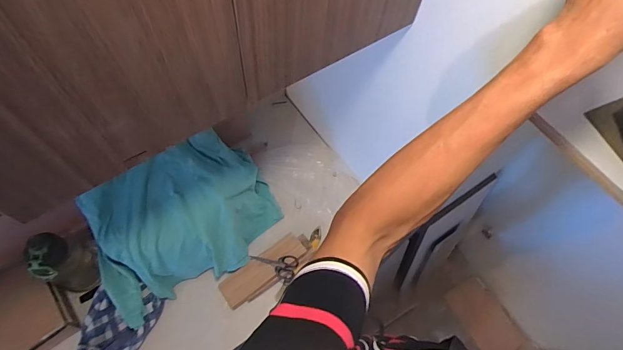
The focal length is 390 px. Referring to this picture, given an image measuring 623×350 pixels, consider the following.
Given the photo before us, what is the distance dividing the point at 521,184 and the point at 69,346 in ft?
5.10

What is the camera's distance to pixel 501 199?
1.59 m

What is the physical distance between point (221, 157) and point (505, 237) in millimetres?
1329

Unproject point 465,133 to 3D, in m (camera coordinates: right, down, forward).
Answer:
(0.131, -0.035, 0.332)

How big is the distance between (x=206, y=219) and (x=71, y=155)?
520 mm

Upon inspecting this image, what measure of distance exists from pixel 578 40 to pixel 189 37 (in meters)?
0.34

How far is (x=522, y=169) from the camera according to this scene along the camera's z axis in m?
1.46

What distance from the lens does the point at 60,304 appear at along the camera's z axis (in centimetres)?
98.4

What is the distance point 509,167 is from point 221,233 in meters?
1.12

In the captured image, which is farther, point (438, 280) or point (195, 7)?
point (438, 280)

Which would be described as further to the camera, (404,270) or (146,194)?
(404,270)

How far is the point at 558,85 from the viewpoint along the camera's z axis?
0.30m

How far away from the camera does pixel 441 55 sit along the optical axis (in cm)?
64.3

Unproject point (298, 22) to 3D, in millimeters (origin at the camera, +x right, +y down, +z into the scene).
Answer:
(-16, -185, 473)

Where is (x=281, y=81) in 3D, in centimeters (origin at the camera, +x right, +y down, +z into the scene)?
(-4.2, -13.3, 55.2)

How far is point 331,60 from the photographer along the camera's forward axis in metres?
0.58

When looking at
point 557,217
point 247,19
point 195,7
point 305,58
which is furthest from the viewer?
point 557,217

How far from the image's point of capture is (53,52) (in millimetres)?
336

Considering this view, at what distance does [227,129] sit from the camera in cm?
120.3

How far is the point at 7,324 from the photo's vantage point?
90.6 cm

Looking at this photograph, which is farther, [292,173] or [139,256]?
[292,173]

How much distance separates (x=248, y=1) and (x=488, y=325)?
206.0 centimetres

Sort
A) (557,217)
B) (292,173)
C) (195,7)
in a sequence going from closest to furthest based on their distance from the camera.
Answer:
(195,7), (292,173), (557,217)
